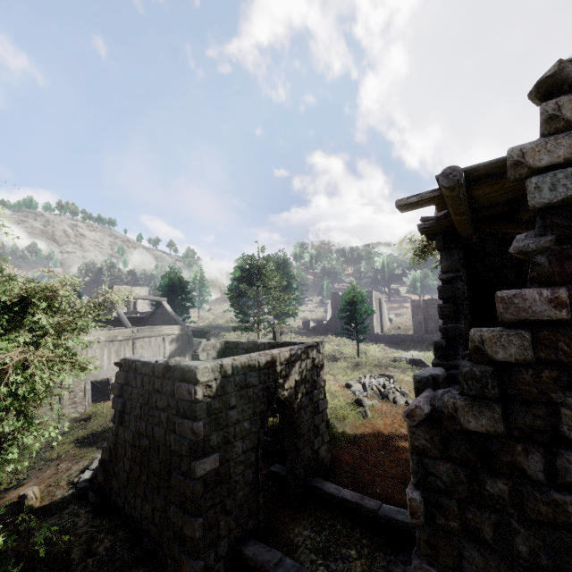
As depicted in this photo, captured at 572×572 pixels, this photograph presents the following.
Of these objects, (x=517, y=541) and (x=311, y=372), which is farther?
(x=311, y=372)

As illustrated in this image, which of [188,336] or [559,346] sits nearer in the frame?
[559,346]

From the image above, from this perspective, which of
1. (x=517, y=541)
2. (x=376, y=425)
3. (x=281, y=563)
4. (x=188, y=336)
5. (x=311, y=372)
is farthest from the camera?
(x=188, y=336)

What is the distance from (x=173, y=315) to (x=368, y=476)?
2149cm

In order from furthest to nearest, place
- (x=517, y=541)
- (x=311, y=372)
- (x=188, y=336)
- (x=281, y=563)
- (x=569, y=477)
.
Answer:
(x=188, y=336) > (x=311, y=372) > (x=281, y=563) > (x=517, y=541) > (x=569, y=477)

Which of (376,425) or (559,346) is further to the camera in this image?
(376,425)

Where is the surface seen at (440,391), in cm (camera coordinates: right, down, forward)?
(200, 138, 372)

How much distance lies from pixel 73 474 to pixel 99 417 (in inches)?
244

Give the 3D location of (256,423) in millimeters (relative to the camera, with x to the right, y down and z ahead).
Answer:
(-830, 3920, 8172)

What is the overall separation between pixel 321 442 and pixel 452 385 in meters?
7.23

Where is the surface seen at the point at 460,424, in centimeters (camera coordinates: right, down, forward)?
(209, 165, 342)

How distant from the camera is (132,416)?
8.48m

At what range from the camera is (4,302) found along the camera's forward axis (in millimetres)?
5402

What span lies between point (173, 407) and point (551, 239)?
7.88 metres

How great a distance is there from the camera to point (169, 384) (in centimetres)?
739

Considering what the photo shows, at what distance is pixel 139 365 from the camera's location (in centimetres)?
834

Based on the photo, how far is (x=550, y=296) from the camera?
3023 millimetres

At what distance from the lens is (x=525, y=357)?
311 centimetres

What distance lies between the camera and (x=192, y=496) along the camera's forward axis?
6.43m

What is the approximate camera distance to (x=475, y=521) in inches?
131

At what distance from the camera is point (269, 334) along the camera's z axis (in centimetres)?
4150

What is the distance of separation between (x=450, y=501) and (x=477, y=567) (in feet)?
2.18

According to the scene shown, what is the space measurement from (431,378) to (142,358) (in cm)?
760
